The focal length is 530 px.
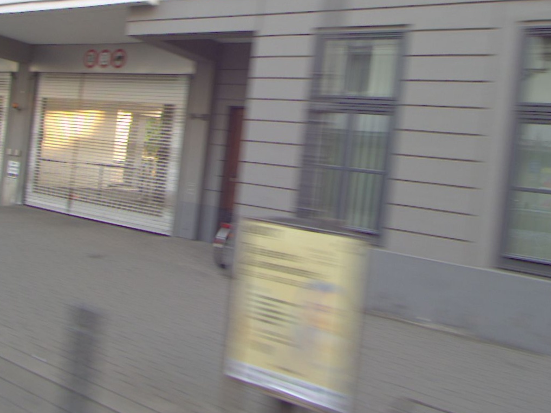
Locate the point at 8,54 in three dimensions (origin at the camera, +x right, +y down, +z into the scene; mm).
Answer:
(-6094, -3348, 11880)

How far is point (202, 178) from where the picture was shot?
32.6 feet

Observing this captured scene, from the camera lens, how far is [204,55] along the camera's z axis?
9.53 metres

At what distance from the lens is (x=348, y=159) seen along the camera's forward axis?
6526 mm

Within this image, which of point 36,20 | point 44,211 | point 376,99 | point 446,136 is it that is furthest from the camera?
point 44,211

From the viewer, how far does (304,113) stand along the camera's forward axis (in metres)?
6.82

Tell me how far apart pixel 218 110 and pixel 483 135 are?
5391 millimetres

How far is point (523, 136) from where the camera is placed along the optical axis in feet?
18.4

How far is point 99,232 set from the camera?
392 inches

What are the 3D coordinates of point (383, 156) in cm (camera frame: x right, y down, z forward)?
(139, -62, 694)

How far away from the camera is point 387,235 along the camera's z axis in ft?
20.7

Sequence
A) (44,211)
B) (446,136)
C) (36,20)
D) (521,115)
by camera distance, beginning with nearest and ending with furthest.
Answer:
(521,115) → (446,136) → (36,20) → (44,211)

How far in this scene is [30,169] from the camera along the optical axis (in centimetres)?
1238

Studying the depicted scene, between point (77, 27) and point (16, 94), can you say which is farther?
point (16, 94)

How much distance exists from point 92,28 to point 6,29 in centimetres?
231

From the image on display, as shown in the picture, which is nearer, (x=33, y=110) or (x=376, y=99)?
(x=376, y=99)

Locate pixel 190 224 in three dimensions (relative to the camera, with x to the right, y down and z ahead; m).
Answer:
(-1.60, 0.32, 10.02)

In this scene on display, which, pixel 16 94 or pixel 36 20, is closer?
pixel 36 20

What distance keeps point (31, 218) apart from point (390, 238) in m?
7.64

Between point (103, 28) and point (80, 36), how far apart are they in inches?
40.7

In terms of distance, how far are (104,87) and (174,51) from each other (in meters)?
2.86

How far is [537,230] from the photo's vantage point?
6098mm

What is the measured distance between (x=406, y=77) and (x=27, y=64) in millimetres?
9865
